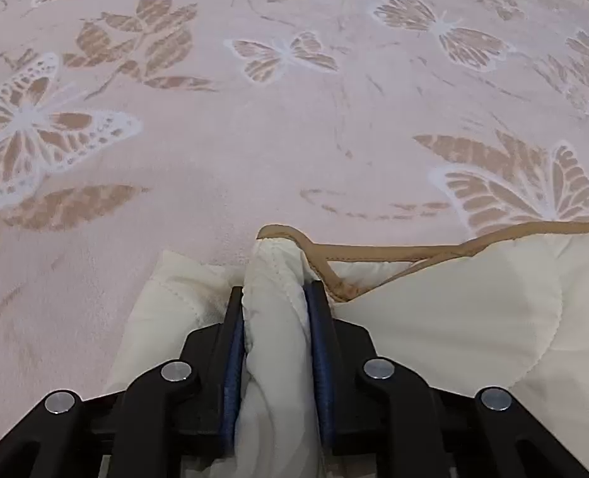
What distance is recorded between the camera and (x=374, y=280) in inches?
5.52

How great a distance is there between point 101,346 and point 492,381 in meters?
0.132

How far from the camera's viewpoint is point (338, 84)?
0.663 feet

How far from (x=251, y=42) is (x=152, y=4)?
9.5 cm

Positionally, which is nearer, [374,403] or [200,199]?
[374,403]

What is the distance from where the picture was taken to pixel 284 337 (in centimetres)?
10.2

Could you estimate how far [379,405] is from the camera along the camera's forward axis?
0.074 meters

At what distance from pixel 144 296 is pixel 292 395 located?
62 millimetres

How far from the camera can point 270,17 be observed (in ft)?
0.777

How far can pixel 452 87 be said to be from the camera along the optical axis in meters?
0.220

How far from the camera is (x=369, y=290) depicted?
0.455 feet

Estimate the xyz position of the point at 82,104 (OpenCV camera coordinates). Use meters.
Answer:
(-0.108, -0.066, 0.168)

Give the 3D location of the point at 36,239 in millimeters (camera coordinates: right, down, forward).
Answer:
(-99, 2, 126)

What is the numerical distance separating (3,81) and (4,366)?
0.174 m

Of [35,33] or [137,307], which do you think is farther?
[35,33]

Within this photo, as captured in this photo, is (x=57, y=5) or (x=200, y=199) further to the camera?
(x=57, y=5)

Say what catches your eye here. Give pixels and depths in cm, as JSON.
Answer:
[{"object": "cream quilted cover", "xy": [527, 355], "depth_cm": 12.5}, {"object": "bed", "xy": [275, 72], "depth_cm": 20.1}]

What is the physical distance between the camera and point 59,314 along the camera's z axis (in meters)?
0.114
